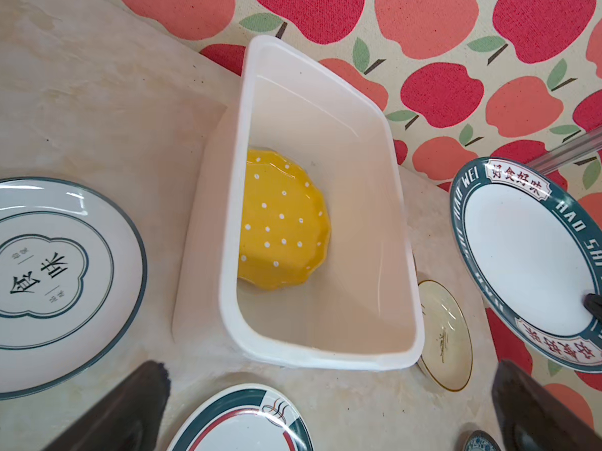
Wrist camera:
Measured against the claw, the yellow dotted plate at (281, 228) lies left.
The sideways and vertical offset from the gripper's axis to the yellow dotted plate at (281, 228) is 6.2 cm left and 18.3 cm down.
